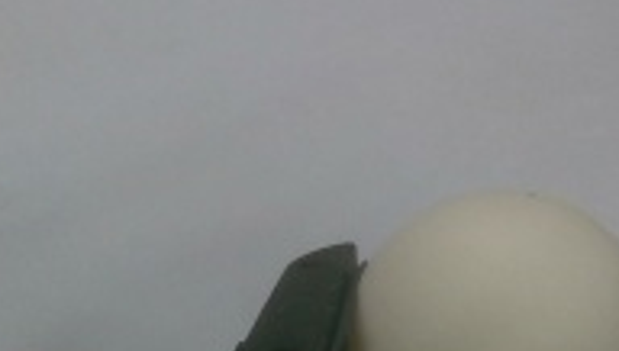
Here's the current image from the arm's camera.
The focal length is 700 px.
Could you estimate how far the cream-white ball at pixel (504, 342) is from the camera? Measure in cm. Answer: Around 6.2 cm.
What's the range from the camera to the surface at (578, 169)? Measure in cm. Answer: The surface at (578, 169) sits about 28.5 cm away.
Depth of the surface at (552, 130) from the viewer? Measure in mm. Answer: Depth: 299 mm.
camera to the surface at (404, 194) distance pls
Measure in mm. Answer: 271 mm.
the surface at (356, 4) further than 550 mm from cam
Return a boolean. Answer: false
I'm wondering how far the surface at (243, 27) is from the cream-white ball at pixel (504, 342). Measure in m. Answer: I get 0.280 m.
